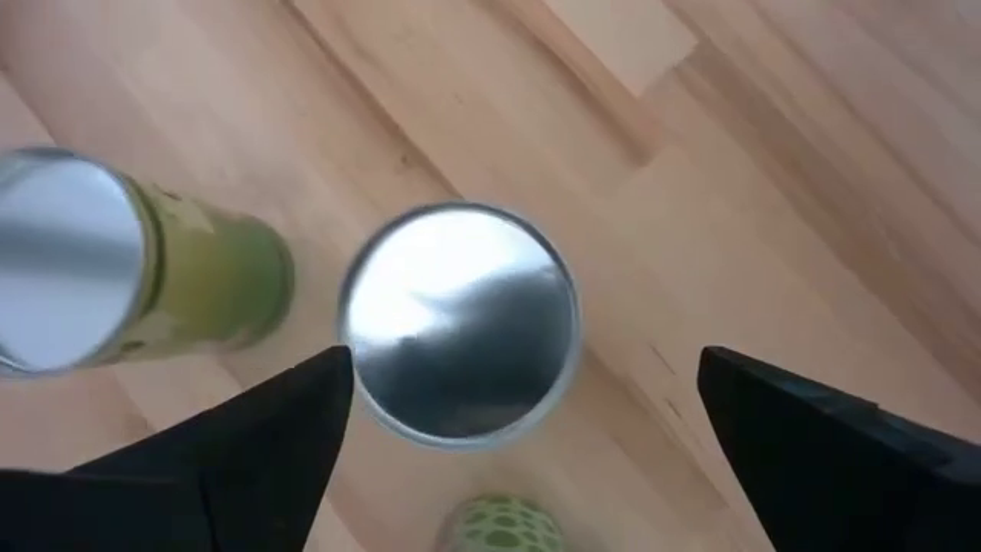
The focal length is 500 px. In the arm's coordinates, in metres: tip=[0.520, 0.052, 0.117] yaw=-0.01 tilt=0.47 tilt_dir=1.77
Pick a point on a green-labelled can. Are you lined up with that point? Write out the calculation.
Green-labelled can: at (498, 523)
Spot straight below the gripper: (537, 358)
Offset right in the image ~ -0.016 m
Offset up in the image ~ -0.067 m
Image right, in the arm's axes = (cos(yaw), sin(yaw)) = (cos(-0.01), sin(-0.01)) = (1.000, -0.010)
Image up, in the arm's axes = (-sin(yaw), cos(yaw)) = (0.010, 1.000)
Move = offset right * image right + offset up * image up = -0.016 * (1.000, -0.010) + (-0.067) * (0.010, 1.000) = (-0.017, -0.067) m
Goal = tip + move = (0.520, 0.052) + (-0.017, -0.067) = (0.503, -0.015) m
Distance to move = sqrt((-0.017)**2 + (-0.067)**2) = 0.069 m
Lined up (within 0.02 m)? 0.069 >= 0.02, so no
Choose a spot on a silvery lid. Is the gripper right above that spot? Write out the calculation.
Silvery lid: at (72, 247)
Spot straight below the gripper: (537, 358)
Offset right in the image ~ -0.134 m
Offset up in the image ~ 0.031 m
Image right, in the arm's axes = (cos(yaw), sin(yaw)) = (cos(-0.01), sin(-0.01)) = (1.000, -0.010)
Image up, in the arm's axes = (-sin(yaw), cos(yaw)) = (0.010, 1.000)
Move = offset right * image right + offset up * image up = -0.134 * (1.000, -0.010) + 0.031 * (0.010, 1.000) = (-0.134, 0.032) m
Goal = tip + move = (0.520, 0.052) + (-0.134, 0.032) = (0.386, 0.084) m
Distance to move = sqrt((-0.134)**2 + 0.032**2) = 0.138 m
Lined up (within 0.02 m)? 0.138 >= 0.02, so no
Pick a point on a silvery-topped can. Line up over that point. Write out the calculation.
Silvery-topped can: at (147, 276)
Spot straight below the gripper: (537, 358)
Offset right in the image ~ -0.112 m
Offset up in the image ~ 0.023 m
Image right, in the arm's axes = (cos(yaw), sin(yaw)) = (cos(-0.01), sin(-0.01)) = (1.000, -0.010)
Image up, in the arm's axes = (-sin(yaw), cos(yaw)) = (0.010, 1.000)
Move = offset right * image right + offset up * image up = -0.112 * (1.000, -0.010) + 0.023 * (0.010, 1.000) = (-0.112, 0.024) m
Goal = tip + move = (0.520, 0.052) + (-0.112, 0.024) = (0.408, 0.076) m
Distance to move = sqrt((-0.112)**2 + 0.024**2) = 0.115 m
Lined up before moving (within 0.02 m)? 0.115 >= 0.02, so no
